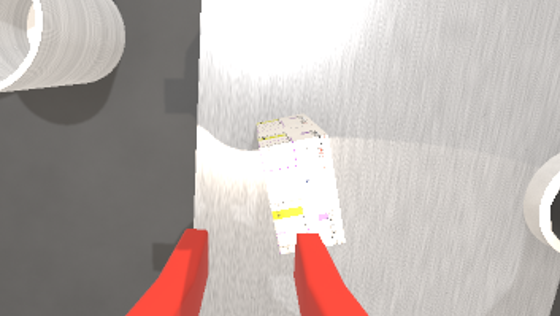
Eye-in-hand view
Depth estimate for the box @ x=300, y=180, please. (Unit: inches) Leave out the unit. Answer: 8.0
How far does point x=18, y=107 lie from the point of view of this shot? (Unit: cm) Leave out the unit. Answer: 27.0
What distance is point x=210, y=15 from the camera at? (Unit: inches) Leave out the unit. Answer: 10.4
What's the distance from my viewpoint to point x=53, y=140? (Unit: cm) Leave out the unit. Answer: 27.9
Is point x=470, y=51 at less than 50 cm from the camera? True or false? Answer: true
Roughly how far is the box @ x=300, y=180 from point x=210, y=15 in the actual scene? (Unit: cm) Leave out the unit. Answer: 14.6
